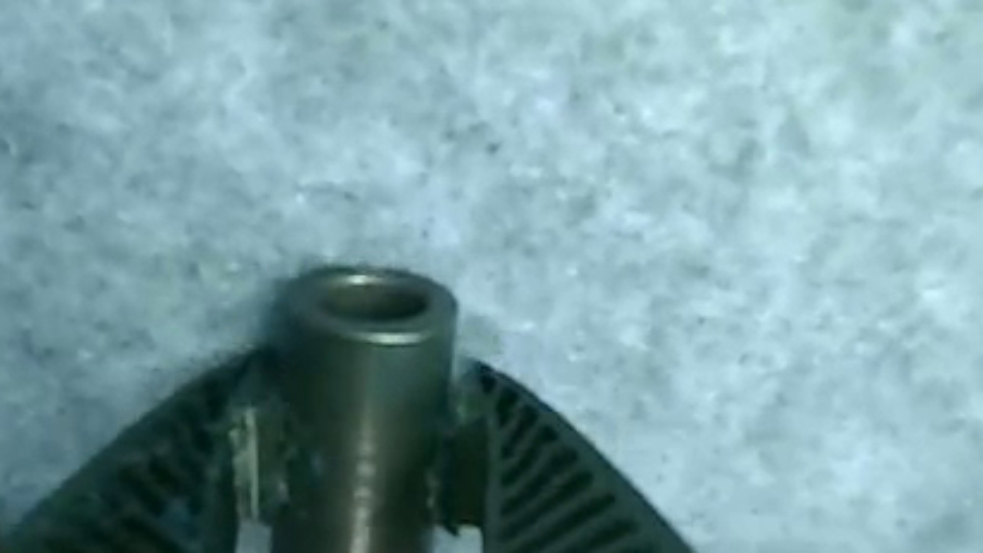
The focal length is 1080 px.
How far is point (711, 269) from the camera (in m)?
0.119
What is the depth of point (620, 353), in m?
0.121
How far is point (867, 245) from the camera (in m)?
0.119
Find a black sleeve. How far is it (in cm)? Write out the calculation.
Position in the image: (364, 444)
Edges: (275, 445), (440, 455)
Span in pixels = sqrt((440 - 275)**2 + (455 - 445)**2) = 165 px
Real span ~ 1.7 cm
Distance from the camera = focal length * real span / span in pixels = 1080 * 1.7 / 165 = 11.1 cm
